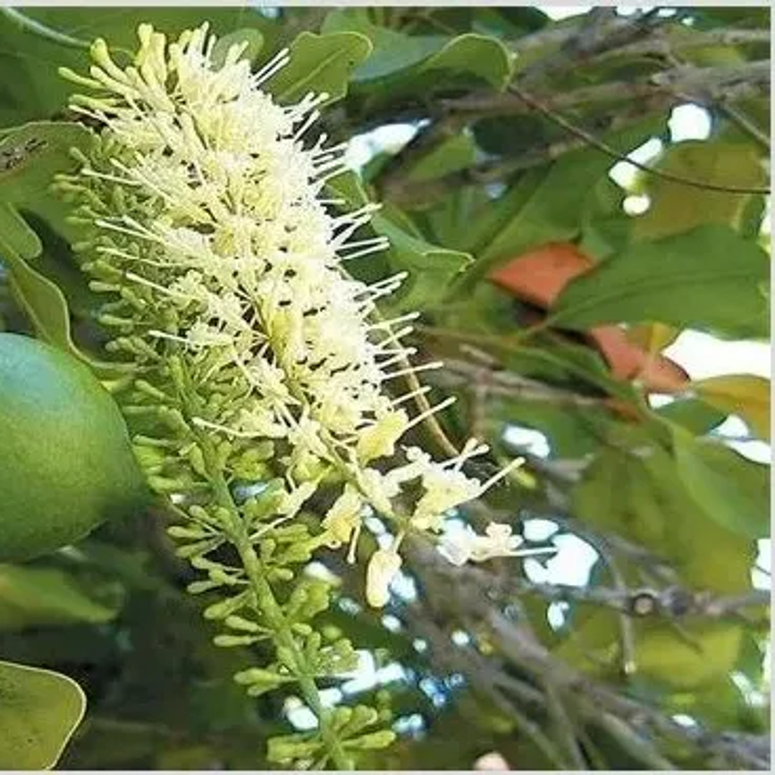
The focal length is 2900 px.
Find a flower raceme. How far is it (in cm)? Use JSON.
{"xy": [253, 312], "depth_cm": 36.9}
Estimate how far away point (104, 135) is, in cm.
39.5
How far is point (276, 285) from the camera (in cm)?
36.5
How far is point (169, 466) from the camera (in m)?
0.365
